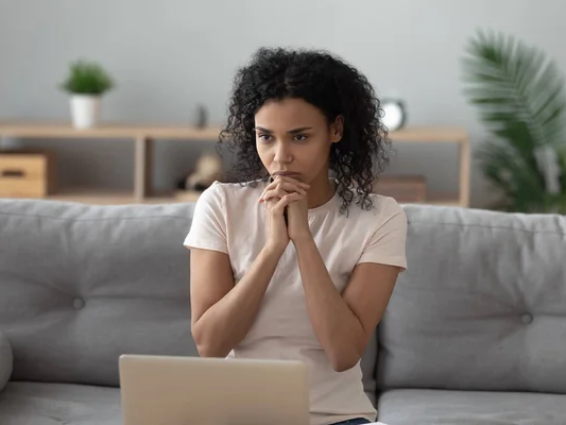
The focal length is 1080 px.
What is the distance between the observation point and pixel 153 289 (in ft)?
7.76

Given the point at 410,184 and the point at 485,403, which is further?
the point at 410,184

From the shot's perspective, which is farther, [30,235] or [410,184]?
[410,184]

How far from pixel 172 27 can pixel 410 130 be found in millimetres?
1053

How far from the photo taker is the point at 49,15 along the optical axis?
442 cm

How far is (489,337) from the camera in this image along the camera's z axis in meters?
2.36

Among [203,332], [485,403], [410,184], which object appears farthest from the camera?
[410,184]

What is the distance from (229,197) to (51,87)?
2.66m

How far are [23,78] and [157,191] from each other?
73 cm

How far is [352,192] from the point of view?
201 centimetres

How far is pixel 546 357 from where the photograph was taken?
7.68 feet

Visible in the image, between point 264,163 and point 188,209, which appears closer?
point 264,163

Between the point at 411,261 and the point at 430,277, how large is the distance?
54 millimetres

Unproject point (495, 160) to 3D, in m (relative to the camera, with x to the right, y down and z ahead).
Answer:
(0.85, -0.21, 4.30)

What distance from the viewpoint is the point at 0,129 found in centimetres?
411

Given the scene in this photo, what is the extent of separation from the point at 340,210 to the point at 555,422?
2.06 ft

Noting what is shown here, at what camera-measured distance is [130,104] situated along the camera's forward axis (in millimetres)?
4472

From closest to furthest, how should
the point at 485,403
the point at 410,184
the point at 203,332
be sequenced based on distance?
the point at 203,332, the point at 485,403, the point at 410,184

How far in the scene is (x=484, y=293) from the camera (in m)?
2.36

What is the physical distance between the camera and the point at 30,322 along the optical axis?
2370 mm

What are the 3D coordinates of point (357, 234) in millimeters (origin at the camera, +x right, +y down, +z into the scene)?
(135, 39, 1956)

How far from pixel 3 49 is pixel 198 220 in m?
2.74

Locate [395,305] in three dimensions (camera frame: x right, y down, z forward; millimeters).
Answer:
(249, 205, 2386)
